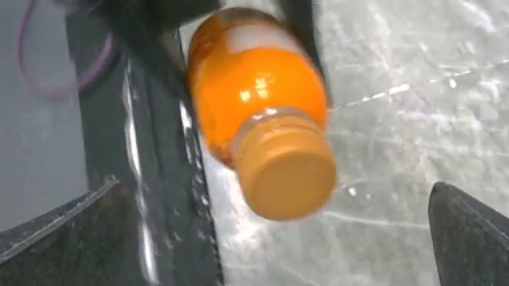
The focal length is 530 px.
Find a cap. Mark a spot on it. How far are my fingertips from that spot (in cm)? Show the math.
Where the fingertips would meet: at (278, 194), depth ≈ 14.9 cm
Cap: at (285, 170), depth ≈ 20.1 cm
Ahead = object depth - fingertip depth = 20.1 - 14.9 = 5.2 cm
Right of the fingertips ≈ 0.1 cm
Down from the fingertips ≈ -0.2 cm
Total distance = √(ahead² + right² + down²) = √(5.2² + 0.1² + (-0.2)²) = 5.2 cm
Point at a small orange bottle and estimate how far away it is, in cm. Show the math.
Position in the image: (256, 85)
Edges: (200, 129), (325, 97)
Size in the image = √((325 - 200)² + (129 - 97)²) = 129 px
Physical size ≈ 5.9 cm
Distance = focal length · physical size / size in the image = 530 · 5.9 / 129 = 24.2 cm
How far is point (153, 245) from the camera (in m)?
0.49
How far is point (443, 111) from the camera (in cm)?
49.6
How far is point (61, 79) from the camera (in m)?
0.57
